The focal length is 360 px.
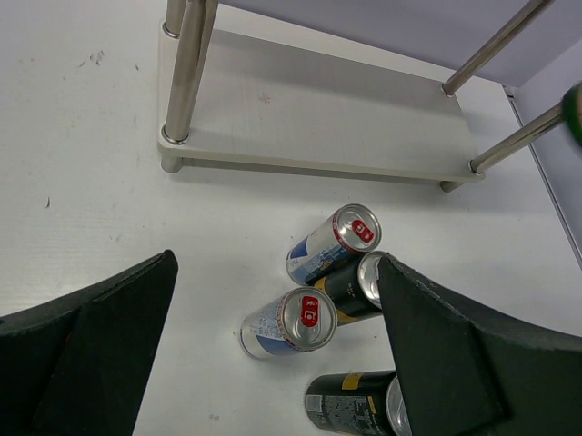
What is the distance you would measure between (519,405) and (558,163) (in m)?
0.950

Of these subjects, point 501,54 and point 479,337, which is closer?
point 479,337

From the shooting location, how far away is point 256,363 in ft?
1.280

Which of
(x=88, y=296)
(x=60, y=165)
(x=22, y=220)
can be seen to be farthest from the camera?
(x=60, y=165)

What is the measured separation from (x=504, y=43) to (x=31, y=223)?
2.178 ft

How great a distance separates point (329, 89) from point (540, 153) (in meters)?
0.632

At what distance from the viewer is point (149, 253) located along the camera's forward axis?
393mm

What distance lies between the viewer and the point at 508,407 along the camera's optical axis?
0.206 feet

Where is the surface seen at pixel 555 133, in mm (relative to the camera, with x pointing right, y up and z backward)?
(613, 200, -812)

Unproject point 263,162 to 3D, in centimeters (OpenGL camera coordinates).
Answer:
(-3.2, 7.0, -43.0)

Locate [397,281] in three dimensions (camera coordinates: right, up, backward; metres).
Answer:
(0.038, -0.021, -0.123)

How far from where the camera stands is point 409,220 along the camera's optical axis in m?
0.561

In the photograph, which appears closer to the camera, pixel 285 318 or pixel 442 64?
pixel 285 318

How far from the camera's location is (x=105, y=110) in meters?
0.439

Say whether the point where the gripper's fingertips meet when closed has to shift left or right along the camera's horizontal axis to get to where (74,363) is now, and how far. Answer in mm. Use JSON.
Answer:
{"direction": "left", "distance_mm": 44}

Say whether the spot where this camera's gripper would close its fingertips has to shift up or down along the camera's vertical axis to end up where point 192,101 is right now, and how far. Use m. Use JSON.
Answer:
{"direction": "up", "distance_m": 0.133}

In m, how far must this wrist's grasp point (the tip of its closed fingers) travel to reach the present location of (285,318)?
0.152

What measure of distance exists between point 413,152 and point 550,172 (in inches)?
20.16

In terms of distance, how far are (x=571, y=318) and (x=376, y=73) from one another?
0.543m

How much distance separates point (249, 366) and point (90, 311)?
12.92 inches

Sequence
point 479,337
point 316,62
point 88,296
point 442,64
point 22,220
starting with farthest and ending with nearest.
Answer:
point 442,64 > point 316,62 > point 22,220 > point 88,296 > point 479,337

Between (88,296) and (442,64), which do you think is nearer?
(88,296)

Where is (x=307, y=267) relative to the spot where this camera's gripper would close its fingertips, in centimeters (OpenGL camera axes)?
(2.6, -3.6, -25.4)

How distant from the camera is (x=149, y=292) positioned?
0.123 metres

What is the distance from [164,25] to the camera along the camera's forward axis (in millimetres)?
444

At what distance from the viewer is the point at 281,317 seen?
288 millimetres

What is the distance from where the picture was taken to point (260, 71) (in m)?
0.474
